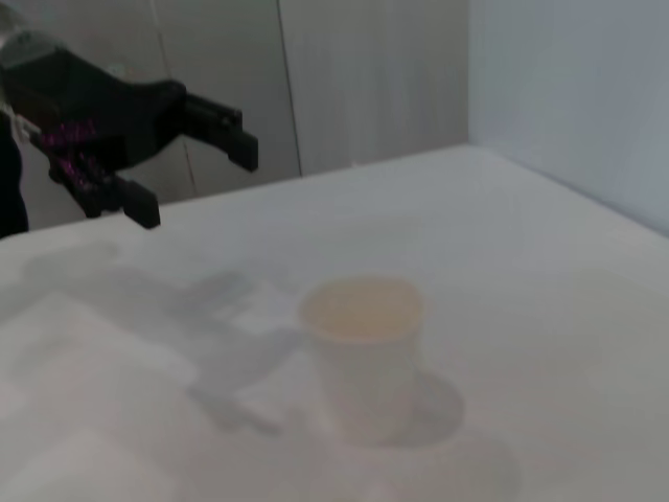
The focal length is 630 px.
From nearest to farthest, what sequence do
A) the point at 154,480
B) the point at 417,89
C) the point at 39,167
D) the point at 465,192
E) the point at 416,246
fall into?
the point at 154,480 < the point at 416,246 < the point at 465,192 < the point at 417,89 < the point at 39,167

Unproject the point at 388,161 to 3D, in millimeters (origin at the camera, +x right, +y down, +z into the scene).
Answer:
(61, -120, 834)

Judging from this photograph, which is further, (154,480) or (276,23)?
(276,23)

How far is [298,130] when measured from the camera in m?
2.030

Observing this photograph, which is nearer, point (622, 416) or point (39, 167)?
point (622, 416)

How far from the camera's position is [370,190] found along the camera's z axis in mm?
748

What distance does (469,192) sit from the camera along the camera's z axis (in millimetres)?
719

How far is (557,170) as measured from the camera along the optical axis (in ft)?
2.342

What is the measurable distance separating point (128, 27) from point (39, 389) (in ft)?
5.125

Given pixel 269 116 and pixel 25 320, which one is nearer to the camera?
pixel 25 320

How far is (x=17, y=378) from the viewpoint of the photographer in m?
0.469

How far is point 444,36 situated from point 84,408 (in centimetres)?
94.4

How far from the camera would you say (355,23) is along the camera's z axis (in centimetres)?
144.9

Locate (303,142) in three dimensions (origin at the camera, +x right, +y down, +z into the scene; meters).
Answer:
(-0.121, -0.351, 2.018)

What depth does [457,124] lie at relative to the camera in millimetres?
1175

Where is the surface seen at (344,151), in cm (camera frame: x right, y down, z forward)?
(0.7, -27.4, 170.3)

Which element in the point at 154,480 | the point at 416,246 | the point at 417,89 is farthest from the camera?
the point at 417,89

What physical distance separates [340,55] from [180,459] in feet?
4.392

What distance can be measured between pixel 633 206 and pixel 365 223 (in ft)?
0.868

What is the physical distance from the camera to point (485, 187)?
28.66 inches

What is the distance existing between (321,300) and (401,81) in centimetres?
101.9

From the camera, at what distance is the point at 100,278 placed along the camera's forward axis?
596 millimetres

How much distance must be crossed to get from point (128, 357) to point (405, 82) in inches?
38.33
